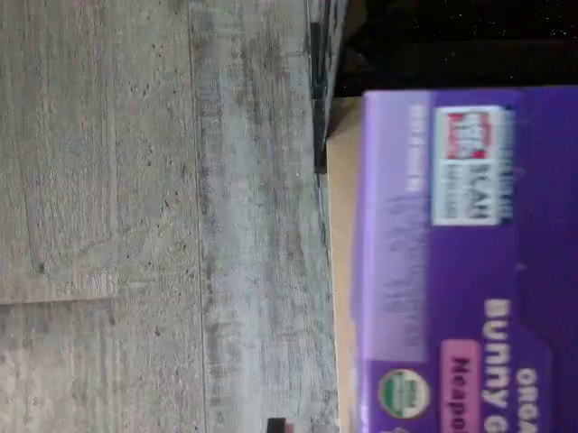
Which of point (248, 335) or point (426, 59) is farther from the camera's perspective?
point (248, 335)

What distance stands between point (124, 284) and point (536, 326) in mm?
319

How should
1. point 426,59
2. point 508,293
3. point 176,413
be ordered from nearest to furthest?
point 508,293 < point 426,59 < point 176,413

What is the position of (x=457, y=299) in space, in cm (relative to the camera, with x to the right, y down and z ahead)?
(3.4, 1.5, 11.4)

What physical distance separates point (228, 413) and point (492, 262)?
0.302 metres

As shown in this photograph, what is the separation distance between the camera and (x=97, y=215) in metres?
0.386

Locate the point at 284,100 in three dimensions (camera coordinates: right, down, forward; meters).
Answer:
(-0.009, -0.091, 0.395)

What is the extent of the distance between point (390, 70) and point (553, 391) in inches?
7.59

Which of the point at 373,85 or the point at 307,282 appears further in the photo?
the point at 307,282

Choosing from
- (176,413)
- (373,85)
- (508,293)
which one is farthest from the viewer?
(176,413)

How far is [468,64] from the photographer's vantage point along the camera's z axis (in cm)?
26.8

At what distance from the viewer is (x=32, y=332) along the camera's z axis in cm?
37.9

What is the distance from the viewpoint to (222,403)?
0.376m

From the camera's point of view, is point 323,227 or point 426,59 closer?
point 426,59

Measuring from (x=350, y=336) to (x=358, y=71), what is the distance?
0.474 ft

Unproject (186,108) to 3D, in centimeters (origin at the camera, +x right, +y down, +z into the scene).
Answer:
(-7.9, -8.5, 39.3)

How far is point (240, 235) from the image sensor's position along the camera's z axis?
1.266 feet

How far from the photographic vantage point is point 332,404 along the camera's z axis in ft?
1.237

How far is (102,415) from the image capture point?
14.72 inches

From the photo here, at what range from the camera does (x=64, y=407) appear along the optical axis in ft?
1.229

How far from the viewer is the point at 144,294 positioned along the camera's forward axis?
1.251 feet

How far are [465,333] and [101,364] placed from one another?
1.054 ft

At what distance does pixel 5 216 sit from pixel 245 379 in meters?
0.204
